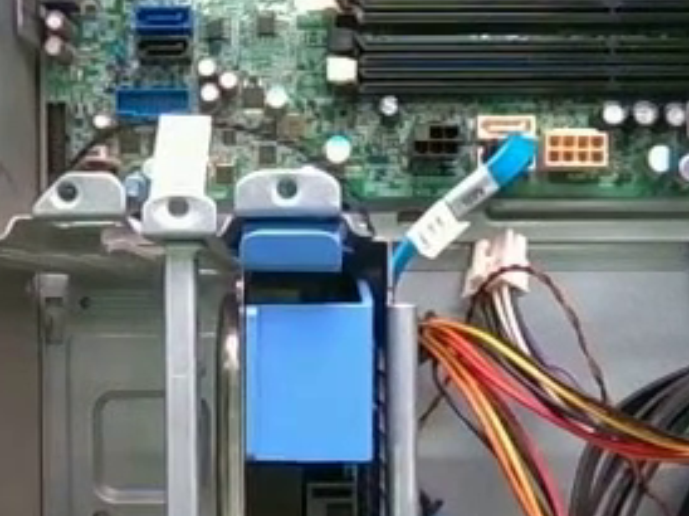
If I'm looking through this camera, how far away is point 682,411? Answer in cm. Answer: Approx. 27.0 cm
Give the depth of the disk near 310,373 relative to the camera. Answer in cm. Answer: Approx. 16.5 cm
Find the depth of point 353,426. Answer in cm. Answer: Approx. 16.5 cm
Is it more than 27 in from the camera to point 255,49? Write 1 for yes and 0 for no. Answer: 0
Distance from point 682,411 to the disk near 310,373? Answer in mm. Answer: Approx. 145 mm
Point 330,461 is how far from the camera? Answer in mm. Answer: Approx. 168 mm
